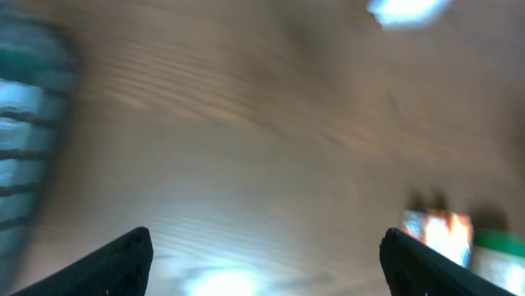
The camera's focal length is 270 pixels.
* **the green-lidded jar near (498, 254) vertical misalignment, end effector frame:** 8 in down
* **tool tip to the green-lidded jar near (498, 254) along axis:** 7 in
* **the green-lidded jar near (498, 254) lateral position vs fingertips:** 13 in right
